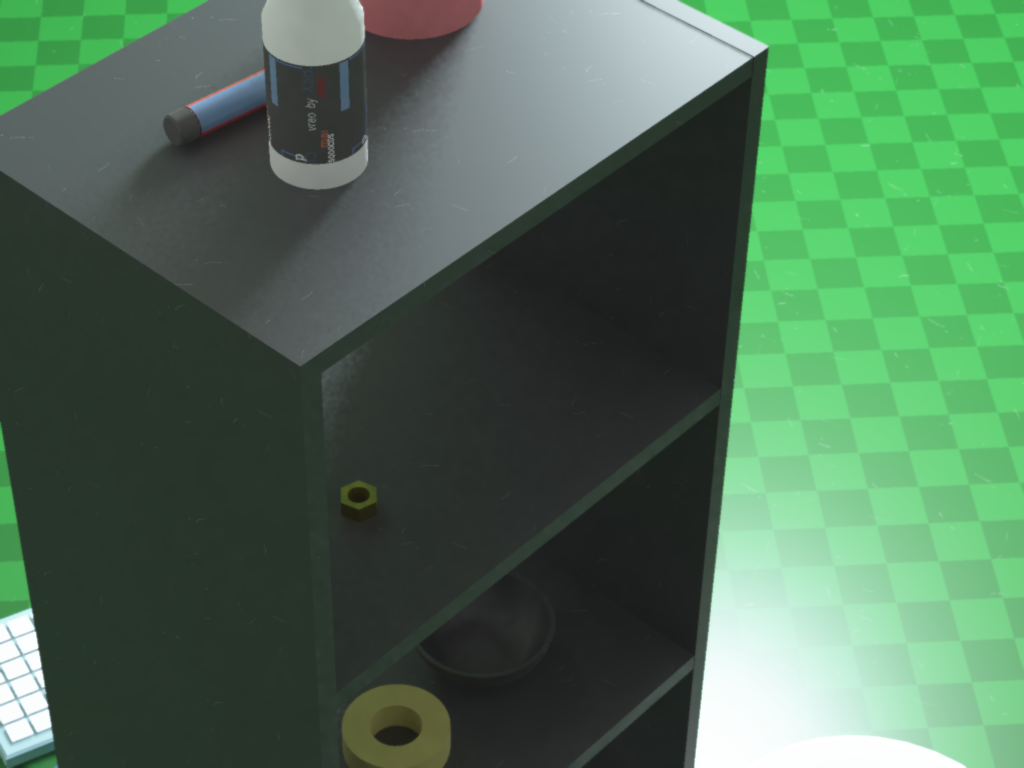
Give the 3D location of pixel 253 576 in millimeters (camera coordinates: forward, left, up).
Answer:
(1236, 127, -95)

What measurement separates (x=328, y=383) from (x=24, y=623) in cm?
56.9

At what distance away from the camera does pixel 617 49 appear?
4.221ft

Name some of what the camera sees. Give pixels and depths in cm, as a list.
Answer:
- nut [355,494]: 136.4 cm

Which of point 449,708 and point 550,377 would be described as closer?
point 550,377

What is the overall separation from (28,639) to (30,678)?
0.128 feet

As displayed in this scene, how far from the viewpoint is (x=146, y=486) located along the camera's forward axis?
1266 millimetres

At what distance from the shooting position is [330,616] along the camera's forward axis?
1.23 metres

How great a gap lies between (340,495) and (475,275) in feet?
0.66

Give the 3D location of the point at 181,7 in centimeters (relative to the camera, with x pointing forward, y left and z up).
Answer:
(254.7, 33.5, 38.2)

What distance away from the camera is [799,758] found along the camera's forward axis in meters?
1.82

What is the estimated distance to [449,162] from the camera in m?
1.21

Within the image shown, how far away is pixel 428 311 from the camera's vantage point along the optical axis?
148.4cm

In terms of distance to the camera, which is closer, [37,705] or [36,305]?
[36,305]

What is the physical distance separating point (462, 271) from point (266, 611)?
207mm

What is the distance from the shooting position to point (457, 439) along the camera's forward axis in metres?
1.40

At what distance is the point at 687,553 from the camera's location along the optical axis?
1.54 m

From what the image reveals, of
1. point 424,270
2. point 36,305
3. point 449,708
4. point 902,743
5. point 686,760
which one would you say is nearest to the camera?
point 424,270
